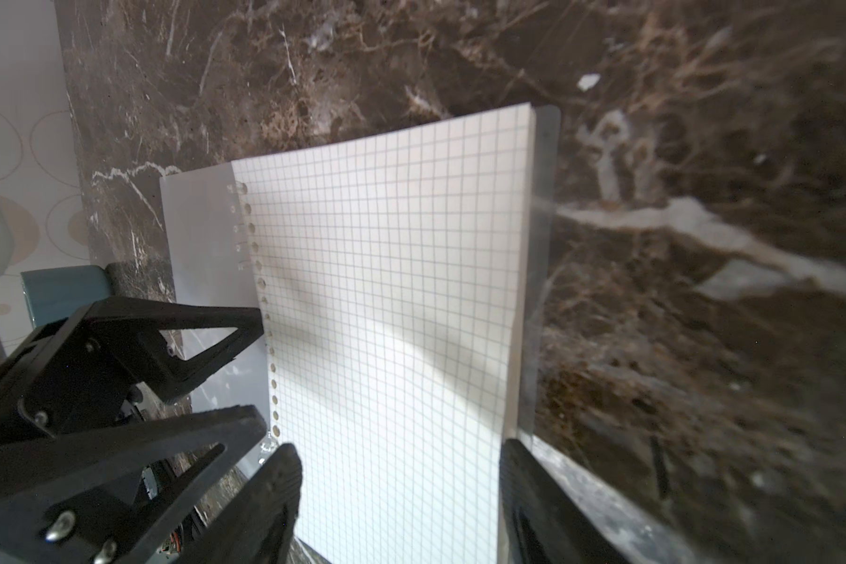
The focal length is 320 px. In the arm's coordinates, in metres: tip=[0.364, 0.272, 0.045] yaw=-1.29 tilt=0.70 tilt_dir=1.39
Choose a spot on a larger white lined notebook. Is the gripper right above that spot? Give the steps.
Larger white lined notebook: at (388, 222)
Where the gripper would land: (446, 413)
Offset right in the picture ≈ -0.028 m
Offset up in the picture ≈ 0.065 m
Picture right, in the arm's axes = (cos(yaw), sin(yaw)) = (cos(-1.29), sin(-1.29)) = (0.277, -0.961)
Picture up, in the arm's axes = (-sin(yaw), cos(yaw)) = (0.961, 0.277)
Move = offset right × picture right + offset up × picture up = -0.028 × (0.277, -0.961) + 0.065 × (0.961, 0.277) = (0.055, 0.045) m
Goal = tip + move = (0.364, 0.272) + (0.055, 0.045) = (0.419, 0.317) m
Length of the move = √(0.055² + 0.045²) = 0.071 m
Lined up (within 0.02 m)? 0.071 ≥ 0.02, so no
